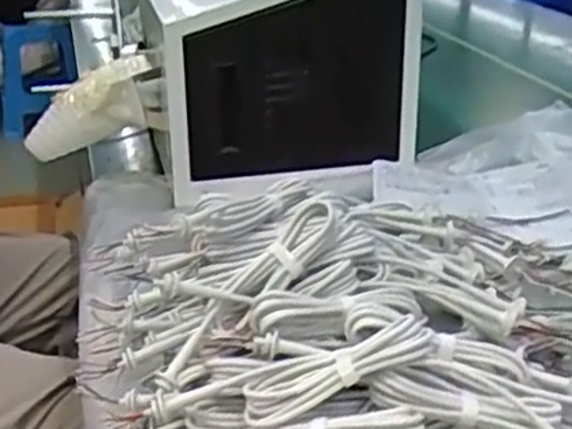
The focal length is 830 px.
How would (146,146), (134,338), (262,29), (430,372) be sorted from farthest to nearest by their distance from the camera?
(146,146) > (262,29) > (134,338) > (430,372)

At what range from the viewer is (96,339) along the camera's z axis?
693mm

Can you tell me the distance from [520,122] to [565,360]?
499 mm

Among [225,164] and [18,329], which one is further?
[18,329]

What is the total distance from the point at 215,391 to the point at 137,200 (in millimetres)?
507

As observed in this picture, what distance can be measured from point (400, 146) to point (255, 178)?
0.185m

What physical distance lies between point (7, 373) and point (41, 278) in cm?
28.0

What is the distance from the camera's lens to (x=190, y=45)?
88.4cm

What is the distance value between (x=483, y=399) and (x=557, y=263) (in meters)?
0.328

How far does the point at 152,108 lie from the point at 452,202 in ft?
1.286

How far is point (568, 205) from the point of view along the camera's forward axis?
973 mm

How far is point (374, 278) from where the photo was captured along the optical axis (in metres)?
0.661

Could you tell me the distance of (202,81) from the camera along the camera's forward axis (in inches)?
37.65

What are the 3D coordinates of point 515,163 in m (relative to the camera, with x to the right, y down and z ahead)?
(0.288, -0.064, 1.046)

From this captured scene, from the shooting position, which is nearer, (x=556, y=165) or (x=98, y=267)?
(x=98, y=267)

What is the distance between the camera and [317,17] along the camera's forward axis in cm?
94.5

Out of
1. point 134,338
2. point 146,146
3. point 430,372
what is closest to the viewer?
point 430,372

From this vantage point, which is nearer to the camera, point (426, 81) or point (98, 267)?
point (98, 267)

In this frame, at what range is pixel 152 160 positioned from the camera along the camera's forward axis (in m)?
1.204

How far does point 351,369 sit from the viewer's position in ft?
1.800

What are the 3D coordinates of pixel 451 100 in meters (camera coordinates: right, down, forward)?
(0.349, -0.241, 1.754)

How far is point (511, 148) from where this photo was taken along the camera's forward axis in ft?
3.528

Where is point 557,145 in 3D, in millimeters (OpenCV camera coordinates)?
(355, -90, 1087)
